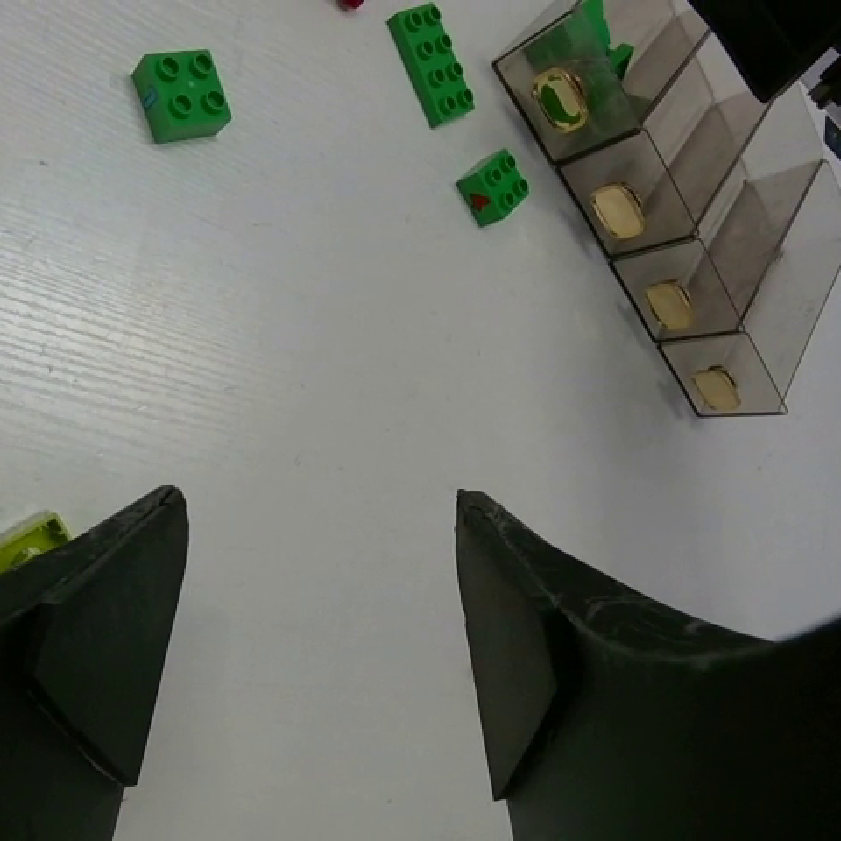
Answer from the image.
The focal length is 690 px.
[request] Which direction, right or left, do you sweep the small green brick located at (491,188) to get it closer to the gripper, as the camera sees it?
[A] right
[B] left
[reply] B
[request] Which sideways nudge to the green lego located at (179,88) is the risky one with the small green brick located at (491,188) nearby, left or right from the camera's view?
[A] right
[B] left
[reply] A
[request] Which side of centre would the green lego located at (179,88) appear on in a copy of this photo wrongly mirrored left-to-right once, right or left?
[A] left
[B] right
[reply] B
